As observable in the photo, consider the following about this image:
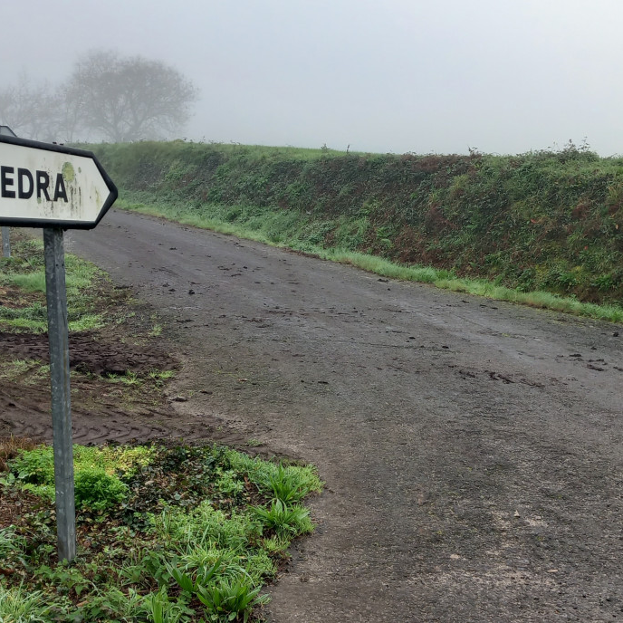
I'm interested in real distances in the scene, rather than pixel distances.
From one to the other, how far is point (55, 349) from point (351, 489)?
8.77 ft

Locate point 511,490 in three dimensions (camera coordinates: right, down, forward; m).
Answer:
(1.55, 1.39, 5.20)

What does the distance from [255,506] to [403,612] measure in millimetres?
1314

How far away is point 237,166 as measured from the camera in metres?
30.9

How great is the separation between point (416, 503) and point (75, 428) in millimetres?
2979

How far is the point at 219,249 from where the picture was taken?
60.7 ft

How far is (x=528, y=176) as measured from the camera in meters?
18.9

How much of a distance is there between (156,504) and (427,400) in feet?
12.0

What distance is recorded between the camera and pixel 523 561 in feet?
13.7

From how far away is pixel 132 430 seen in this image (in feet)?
19.3

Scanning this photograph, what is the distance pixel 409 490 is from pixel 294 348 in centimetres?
435

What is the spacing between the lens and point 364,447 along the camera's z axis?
5.95 metres

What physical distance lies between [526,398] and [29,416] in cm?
517

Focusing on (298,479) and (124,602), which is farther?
(298,479)

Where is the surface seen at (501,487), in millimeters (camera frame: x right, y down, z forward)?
(1483, 1378, 5239)

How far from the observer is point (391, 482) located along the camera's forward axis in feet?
17.3

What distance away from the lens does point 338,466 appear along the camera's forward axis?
18.2ft

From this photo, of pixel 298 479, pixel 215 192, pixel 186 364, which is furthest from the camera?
pixel 215 192

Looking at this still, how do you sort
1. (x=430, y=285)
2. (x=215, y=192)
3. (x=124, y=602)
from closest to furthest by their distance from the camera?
(x=124, y=602) < (x=430, y=285) < (x=215, y=192)

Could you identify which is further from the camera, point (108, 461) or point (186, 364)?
point (186, 364)

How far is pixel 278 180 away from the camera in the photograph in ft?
91.0

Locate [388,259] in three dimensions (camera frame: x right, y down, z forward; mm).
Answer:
(2228, -1488, 19681)

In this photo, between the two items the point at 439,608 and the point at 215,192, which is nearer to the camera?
the point at 439,608
